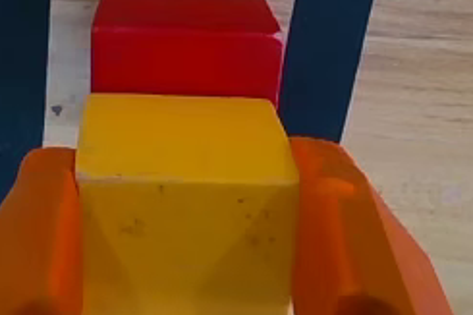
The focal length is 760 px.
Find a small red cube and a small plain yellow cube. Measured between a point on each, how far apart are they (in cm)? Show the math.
Small red cube: pixel (184, 41), depth ≈ 15.3 cm
Small plain yellow cube: pixel (180, 207), depth ≈ 13.1 cm
Difference across the image ≈ 3.1 cm
Depth difference = 15.3 - 13.1 = 2.2 cm
Distance = sqrt(difference across the image^2 + depth difference^2) = sqrt(3.1^2 + 2.2^2) = 3.8 cm
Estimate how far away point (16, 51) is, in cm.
20.0
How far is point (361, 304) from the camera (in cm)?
10.1
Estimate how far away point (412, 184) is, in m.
0.214
